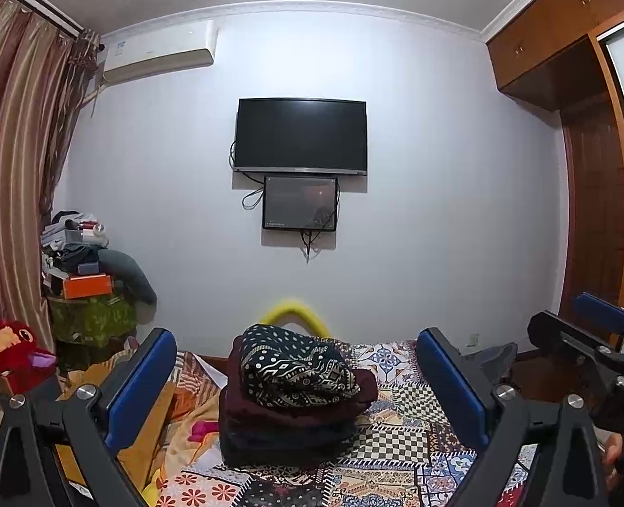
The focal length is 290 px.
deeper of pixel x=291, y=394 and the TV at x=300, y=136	TV at x=300, y=136
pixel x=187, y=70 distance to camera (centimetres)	147
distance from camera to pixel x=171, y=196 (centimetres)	156
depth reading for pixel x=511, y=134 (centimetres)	158
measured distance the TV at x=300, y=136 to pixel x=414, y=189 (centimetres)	72
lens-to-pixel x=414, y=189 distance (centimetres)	159
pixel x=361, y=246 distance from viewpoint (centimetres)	162
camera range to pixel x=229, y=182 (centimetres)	156
